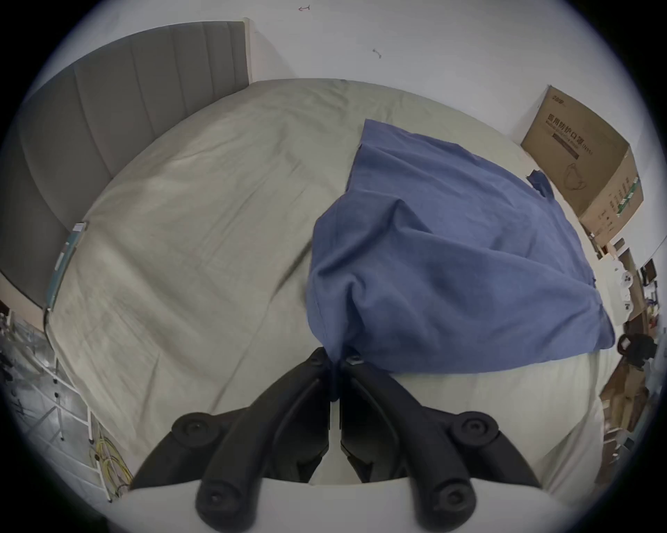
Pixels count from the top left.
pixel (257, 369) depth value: 10.2 centimetres.
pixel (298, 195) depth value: 17.8 centimetres.
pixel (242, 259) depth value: 13.9 centimetres.
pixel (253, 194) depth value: 17.7 centimetres.
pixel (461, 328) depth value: 12.4 centimetres.
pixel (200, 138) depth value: 25.5 centimetres.
